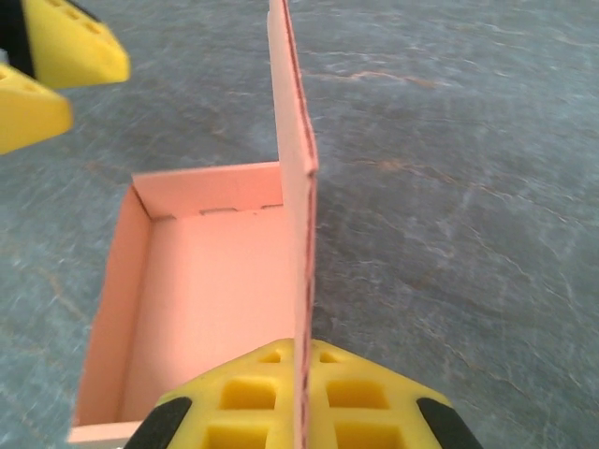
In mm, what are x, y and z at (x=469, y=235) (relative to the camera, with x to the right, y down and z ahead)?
(112, 9, 247)

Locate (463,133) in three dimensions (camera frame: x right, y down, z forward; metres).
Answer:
(0.129, -0.071, 0.293)

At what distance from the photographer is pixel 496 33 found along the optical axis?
13.77 inches

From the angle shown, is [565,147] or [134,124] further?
[134,124]

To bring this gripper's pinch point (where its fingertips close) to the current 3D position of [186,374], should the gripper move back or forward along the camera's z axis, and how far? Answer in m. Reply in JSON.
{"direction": "forward", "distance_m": 0.116}

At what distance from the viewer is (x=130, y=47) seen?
436 millimetres

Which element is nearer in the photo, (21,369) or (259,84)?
(21,369)

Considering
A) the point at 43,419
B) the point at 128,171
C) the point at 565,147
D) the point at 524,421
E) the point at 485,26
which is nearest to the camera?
the point at 524,421

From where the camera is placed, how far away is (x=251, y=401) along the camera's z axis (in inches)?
2.84

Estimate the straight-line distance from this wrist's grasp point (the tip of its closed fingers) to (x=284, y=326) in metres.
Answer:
0.132

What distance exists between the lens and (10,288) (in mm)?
279

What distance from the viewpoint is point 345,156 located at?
0.298 m

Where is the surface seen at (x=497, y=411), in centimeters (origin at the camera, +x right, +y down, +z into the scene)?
(10.3, 10.1, 19.3)

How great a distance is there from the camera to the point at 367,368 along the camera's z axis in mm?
75

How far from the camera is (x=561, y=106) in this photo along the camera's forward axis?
292 millimetres

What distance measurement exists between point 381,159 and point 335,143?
42mm

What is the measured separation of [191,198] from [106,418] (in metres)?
0.138

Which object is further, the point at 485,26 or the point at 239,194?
the point at 485,26

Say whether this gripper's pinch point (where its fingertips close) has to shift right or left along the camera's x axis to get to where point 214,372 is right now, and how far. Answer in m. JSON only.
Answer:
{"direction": "left", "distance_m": 0.018}

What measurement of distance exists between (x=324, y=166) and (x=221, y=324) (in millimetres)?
146

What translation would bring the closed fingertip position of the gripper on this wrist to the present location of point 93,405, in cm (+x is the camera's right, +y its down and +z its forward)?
(-10.5, 5.7, 8.8)

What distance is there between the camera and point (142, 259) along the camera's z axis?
24.7cm

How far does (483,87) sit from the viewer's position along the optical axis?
12.40 inches

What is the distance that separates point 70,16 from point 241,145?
0.480ft

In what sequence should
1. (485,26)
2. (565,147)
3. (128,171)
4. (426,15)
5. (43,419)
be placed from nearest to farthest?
(43,419)
(565,147)
(128,171)
(485,26)
(426,15)

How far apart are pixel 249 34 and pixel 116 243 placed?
0.298 meters

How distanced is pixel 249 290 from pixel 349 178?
117 millimetres
